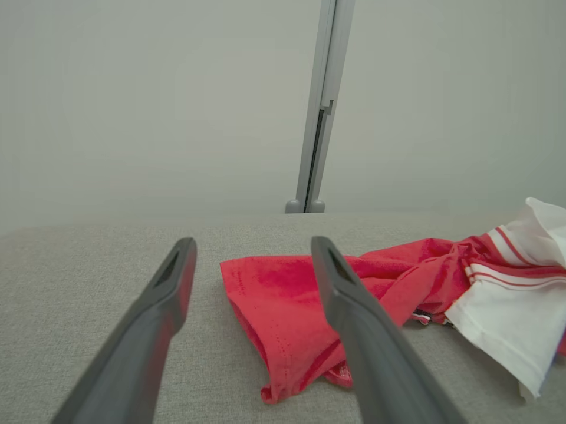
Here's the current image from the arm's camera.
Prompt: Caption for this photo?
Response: Crumpled cloth before a gripper

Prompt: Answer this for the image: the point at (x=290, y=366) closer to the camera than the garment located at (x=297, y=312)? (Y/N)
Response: Y

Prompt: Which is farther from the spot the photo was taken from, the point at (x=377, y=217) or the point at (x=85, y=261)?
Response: the point at (x=377, y=217)

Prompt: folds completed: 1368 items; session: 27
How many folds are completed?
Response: 1368 items

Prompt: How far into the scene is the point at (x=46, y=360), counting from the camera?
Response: 0.209 meters

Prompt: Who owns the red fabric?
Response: The photo can't show who owns it.

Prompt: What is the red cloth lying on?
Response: It is lying on a flat grey surface.

